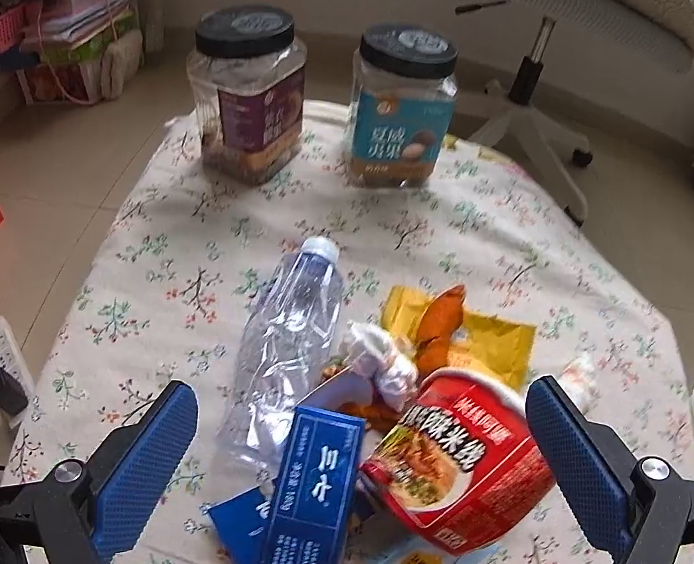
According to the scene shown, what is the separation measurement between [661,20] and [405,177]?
0.51 m

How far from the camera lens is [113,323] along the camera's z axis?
0.31 m

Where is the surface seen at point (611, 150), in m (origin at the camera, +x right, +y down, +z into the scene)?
(0.867, -0.428, 1.091)

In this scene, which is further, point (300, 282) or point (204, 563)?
point (300, 282)

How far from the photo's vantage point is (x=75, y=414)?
256 millimetres

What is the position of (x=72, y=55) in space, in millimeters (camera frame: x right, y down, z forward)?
(-732, -586, 775)

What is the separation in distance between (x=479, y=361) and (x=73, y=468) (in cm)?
30.4

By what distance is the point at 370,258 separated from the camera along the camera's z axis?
0.38m

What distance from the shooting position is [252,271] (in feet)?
1.16

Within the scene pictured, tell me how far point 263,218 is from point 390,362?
0.19m

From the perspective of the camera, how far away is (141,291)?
1.074 ft

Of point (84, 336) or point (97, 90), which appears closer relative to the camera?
point (84, 336)

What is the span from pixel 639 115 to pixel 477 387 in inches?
57.35

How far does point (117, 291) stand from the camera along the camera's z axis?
0.32 meters

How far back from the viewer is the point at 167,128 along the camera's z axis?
47.6 cm

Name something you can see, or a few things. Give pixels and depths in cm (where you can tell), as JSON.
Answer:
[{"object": "crushed clear bottle", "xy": [287, 343]}, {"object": "floral tablecloth", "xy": [184, 264], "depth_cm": 35.0}, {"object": "yellow wrapper", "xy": [476, 340], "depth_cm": 33.0}, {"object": "power strip", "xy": [4, 355]}, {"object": "crumpled tissue", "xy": [378, 361], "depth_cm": 28.2}, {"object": "red noodle cup", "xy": [455, 468], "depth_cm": 18.5}]

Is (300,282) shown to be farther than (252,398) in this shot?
Yes

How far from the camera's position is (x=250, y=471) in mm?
258
